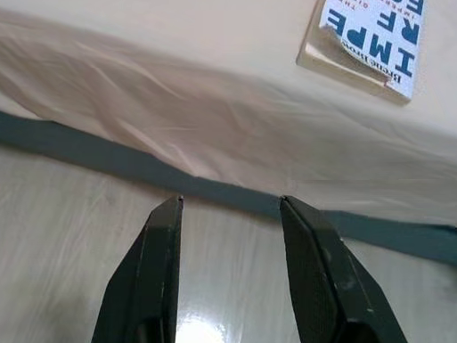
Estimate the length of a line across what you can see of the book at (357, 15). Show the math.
True span ≈ 14.8 cm
Edge pixels: (317, 0), (421, 40)
Apparent span = √((421 − 317)² + (40 − 0)²) = 111 px
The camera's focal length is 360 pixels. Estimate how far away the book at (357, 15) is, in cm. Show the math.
Distance from the camera = focal length × true span ÷ apparent span = 360 × 14.8 ÷ 111 = 48.0 cm
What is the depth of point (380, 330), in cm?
6.4
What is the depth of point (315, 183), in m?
0.564
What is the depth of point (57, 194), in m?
0.765
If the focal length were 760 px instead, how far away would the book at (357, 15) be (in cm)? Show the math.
Distance from the camera = focal length × true span ÷ apparent span = 760 × 14.8 ÷ 111 = 101.3 cm
